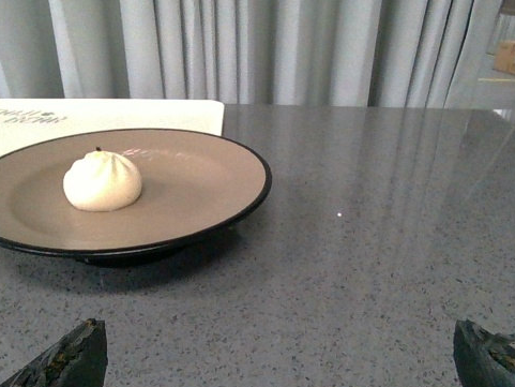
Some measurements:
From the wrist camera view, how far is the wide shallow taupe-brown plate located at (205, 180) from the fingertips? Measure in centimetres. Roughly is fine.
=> 28
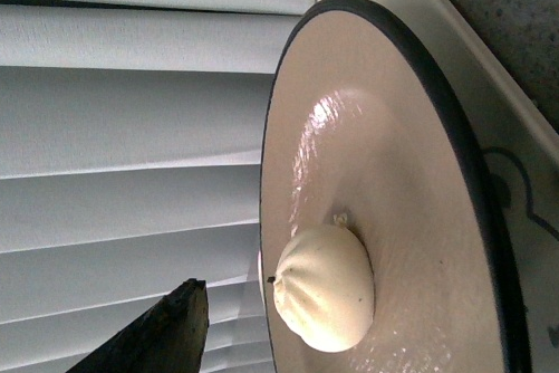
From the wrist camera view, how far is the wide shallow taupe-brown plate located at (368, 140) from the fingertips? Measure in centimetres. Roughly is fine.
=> 9
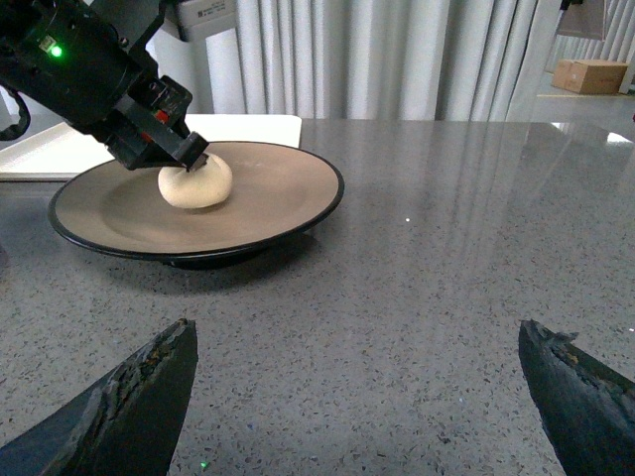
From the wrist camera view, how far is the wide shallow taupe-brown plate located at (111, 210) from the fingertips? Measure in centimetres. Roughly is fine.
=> 28
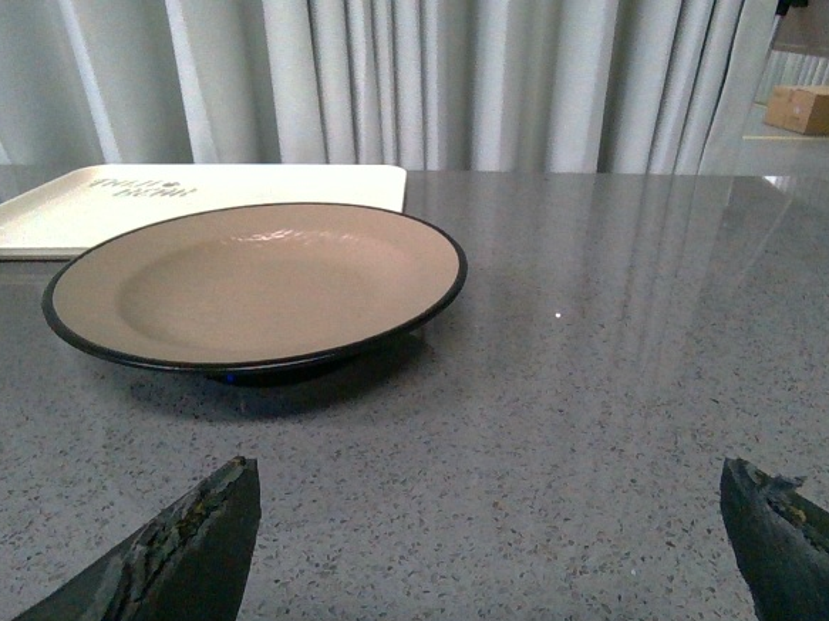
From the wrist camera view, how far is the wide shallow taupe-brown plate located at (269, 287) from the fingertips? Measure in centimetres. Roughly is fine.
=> 29
